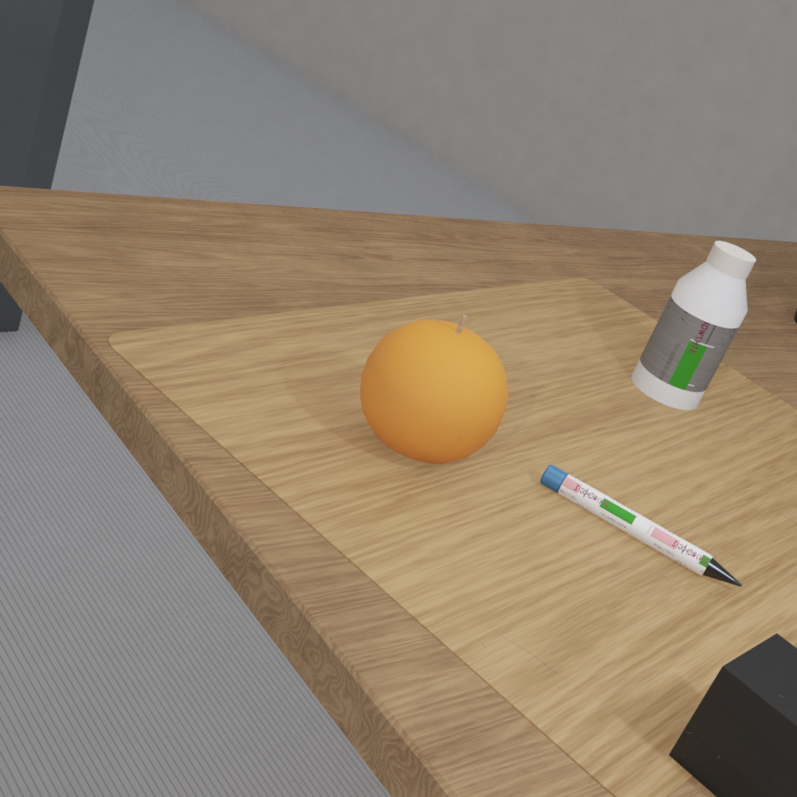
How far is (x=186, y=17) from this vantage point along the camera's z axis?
4254 mm

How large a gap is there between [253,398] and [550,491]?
0.570ft

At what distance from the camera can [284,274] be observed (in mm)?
828

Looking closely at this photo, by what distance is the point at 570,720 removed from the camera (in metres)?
0.52

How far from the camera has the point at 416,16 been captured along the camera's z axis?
3.76m

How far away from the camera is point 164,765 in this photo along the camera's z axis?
133.7 centimetres

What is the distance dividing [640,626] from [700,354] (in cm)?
29.0

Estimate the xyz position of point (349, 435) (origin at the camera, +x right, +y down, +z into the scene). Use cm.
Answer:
(-2.7, 2.0, 66.6)

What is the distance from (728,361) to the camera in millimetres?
985

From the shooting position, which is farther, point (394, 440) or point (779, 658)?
point (394, 440)

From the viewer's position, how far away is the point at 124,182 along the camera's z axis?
2.75m

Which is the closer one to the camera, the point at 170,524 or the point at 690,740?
the point at 690,740

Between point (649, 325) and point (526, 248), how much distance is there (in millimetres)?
134

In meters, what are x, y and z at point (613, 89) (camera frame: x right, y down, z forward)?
(0.589, -0.848, 3.368)

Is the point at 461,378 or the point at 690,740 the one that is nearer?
the point at 690,740

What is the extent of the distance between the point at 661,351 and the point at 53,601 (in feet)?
3.05

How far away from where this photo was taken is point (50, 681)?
138.5 centimetres
